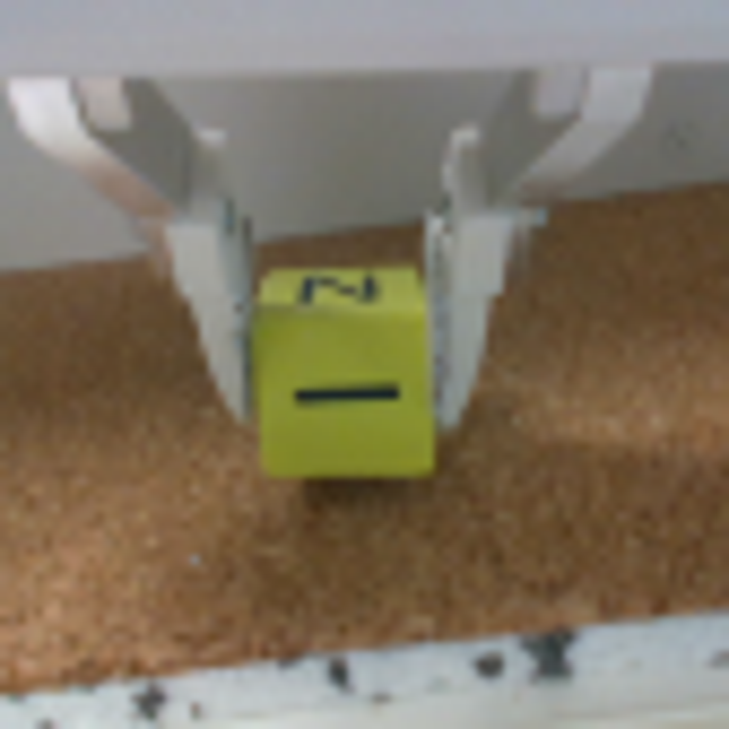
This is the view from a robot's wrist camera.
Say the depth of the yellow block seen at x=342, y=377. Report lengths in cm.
Close to 17.2 cm.

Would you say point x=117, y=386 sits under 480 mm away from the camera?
Yes.

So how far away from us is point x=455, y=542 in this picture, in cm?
Looks like 16.1 cm.

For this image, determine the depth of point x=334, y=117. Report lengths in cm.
Maybe 39.1 cm.

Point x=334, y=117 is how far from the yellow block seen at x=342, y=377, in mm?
Roughly 245 mm in a straight line.

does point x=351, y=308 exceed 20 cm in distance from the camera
No.

